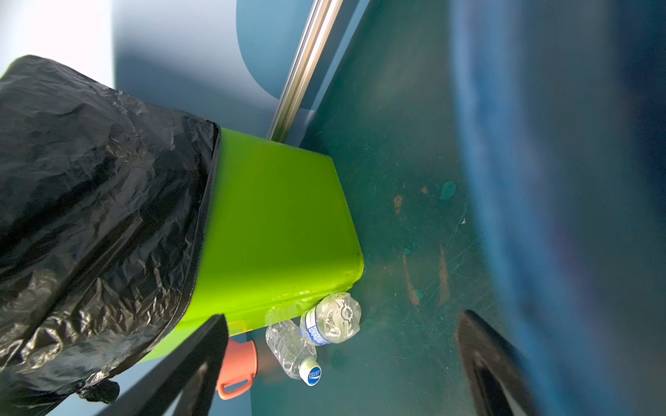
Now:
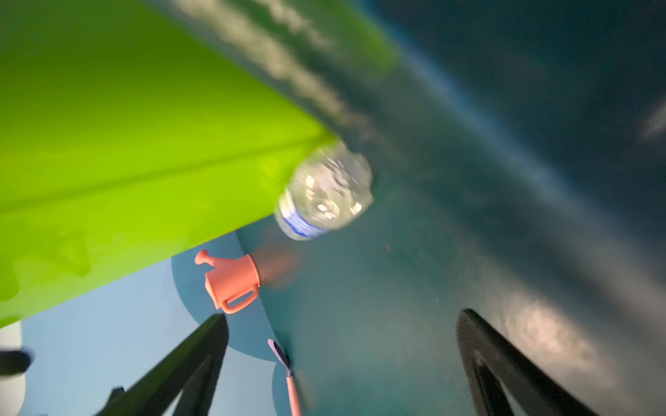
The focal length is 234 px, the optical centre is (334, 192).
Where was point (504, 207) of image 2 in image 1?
[415, 353]
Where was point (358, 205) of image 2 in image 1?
[352, 332]
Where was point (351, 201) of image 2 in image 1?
[348, 329]
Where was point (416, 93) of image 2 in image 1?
[384, 282]
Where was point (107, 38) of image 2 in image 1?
[271, 257]
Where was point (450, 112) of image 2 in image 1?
[397, 299]
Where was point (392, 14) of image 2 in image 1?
[378, 244]
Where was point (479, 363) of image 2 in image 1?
on the gripper
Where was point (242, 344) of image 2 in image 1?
out of view
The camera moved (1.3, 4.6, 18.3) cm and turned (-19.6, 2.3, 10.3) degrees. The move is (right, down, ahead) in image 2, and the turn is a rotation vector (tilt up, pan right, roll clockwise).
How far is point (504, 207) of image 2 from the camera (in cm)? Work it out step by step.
Same point in image 1: (415, 353)
Lens distortion: small, but non-square pixels can throw off triangulation
Estimated depth ≈ 11.8 cm
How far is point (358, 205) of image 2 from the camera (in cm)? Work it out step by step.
Same point in image 1: (352, 332)
Lens distortion: small, but non-square pixels can throw off triangulation
Estimated depth ≈ 17.2 cm
